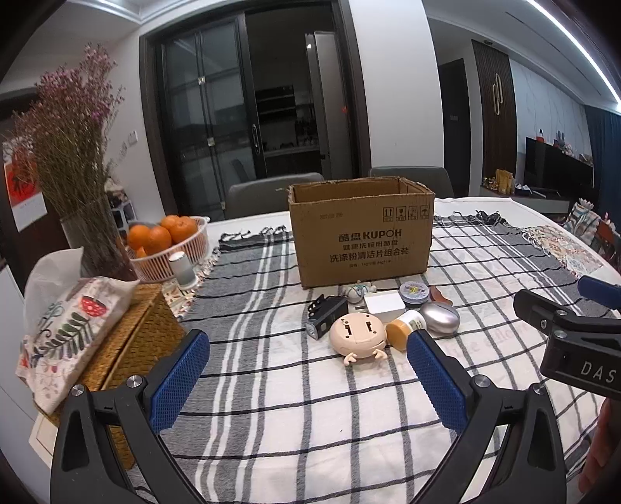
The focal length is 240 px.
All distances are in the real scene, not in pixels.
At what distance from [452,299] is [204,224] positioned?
2.024ft

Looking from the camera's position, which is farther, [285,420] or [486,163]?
[486,163]

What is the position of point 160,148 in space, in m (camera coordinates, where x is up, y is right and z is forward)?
(0.874, -1.119, 1.404)

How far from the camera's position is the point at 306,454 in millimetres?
177

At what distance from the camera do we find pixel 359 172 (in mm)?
1576

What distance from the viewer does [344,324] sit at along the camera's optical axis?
0.286 metres

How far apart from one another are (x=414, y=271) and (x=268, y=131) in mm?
3309

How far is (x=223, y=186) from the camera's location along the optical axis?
5.444 feet

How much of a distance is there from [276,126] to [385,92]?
7.028 ft

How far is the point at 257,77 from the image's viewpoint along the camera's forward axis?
8.333 ft

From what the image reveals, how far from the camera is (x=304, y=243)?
0.367 meters

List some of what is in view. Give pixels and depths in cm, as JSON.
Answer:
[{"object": "white box", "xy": [383, 307], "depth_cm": 31.8}, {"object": "round tin", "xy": [415, 291], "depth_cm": 34.2}, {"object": "small figurine", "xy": [359, 291], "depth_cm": 35.8}, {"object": "open cardboard box", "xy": [362, 235], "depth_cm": 36.1}, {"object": "peach round toy", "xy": [359, 335], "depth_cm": 26.5}, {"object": "small grey cylinder", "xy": [181, 267], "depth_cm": 43.8}]

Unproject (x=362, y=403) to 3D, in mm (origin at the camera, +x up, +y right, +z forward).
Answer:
(-152, 59, 221)

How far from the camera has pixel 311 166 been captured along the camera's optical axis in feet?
10.807

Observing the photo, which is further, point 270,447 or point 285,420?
point 285,420

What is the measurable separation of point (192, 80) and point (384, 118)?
4.628ft

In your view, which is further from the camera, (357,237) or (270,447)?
(357,237)

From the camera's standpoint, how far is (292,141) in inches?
121.59
